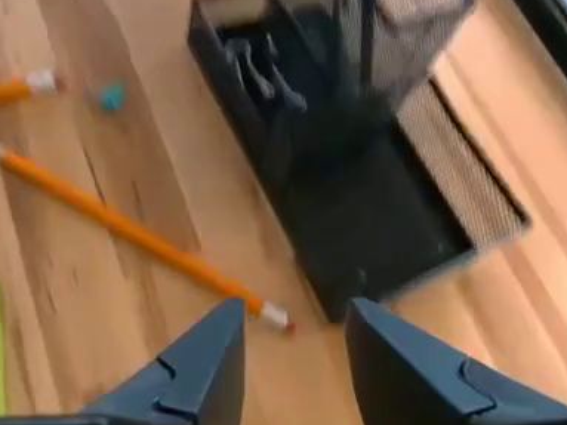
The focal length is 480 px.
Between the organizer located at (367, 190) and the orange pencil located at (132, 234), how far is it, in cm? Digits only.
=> 14.0
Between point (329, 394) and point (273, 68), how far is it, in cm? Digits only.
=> 18.3
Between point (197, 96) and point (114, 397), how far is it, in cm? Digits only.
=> 25.4
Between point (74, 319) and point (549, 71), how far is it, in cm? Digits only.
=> 38.2
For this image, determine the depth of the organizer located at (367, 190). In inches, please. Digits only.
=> 11.6
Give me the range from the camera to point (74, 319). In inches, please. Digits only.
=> 8.8
